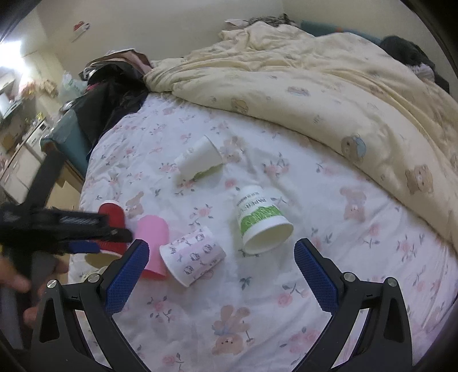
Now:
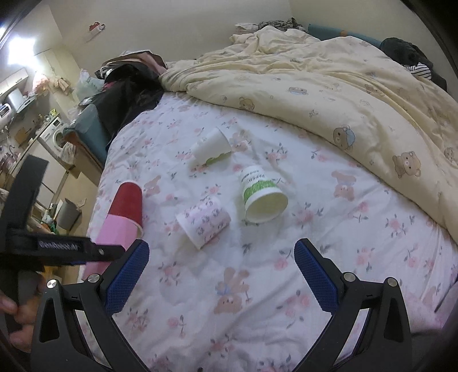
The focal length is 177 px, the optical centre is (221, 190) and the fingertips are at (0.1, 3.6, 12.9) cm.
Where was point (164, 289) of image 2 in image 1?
[156, 326]
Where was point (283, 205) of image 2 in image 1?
[287, 234]
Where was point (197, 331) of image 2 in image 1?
[195, 369]
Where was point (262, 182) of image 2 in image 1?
[263, 210]
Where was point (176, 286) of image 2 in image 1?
[169, 323]
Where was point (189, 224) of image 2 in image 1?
[175, 262]
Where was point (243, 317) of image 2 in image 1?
[245, 357]
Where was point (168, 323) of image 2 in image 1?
[164, 361]
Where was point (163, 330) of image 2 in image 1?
[159, 367]
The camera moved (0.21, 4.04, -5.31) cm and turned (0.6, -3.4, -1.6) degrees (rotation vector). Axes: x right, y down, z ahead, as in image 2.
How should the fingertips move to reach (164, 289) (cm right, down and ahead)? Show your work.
Same point in image 1: (156, 326)
Lens distortion: too large to triangulate
Estimated depth ≈ 25.6 cm
Right of the camera ≈ -9.8 cm
Down from the camera ≈ 17.0 cm
From the fingertips = (right, down, depth) - fingertips = (-9.8, 17.0, 25.6) - (0.1, 3.6, 12.9) = (-9.9, 13.4, 12.7) cm
Between the fingers? no
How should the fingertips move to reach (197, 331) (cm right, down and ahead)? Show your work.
Same point in image 1: (195, 369)
Lens distortion: too large to triangulate
Estimated depth ≈ 19.5 cm
Right of the camera ≈ -3.6 cm
Down from the camera ≈ 20.6 cm
From the fingertips = (right, down, depth) - fingertips = (-3.6, 20.6, 19.5) - (0.1, 3.6, 12.9) = (-3.7, 17.0, 6.6) cm
Between the fingers? no
